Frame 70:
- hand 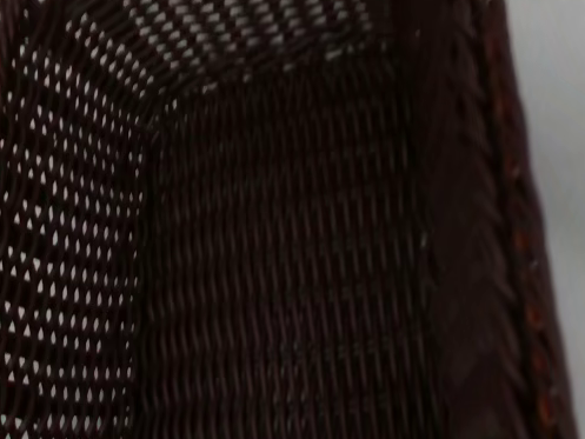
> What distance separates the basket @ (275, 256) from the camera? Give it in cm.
33.1
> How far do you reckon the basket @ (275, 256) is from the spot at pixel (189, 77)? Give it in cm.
11.3
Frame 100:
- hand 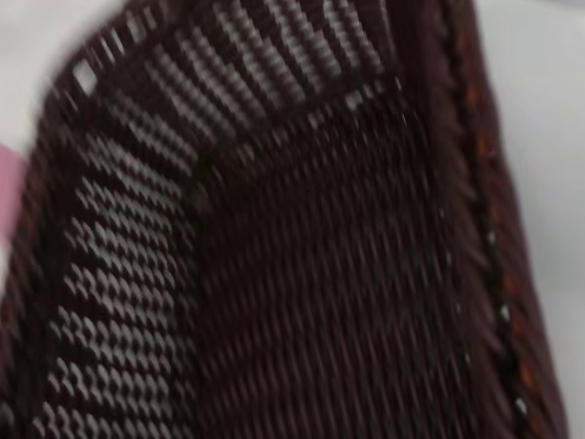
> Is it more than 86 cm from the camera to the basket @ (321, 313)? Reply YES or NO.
NO
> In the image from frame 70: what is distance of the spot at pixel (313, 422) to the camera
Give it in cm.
29.4
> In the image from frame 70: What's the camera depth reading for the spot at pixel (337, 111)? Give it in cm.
34.8
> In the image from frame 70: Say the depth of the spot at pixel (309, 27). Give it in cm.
35.2
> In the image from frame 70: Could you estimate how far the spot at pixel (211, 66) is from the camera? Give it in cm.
37.3
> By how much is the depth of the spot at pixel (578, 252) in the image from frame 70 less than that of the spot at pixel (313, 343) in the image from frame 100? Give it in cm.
6.3
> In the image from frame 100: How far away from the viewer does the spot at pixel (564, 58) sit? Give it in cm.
35.3
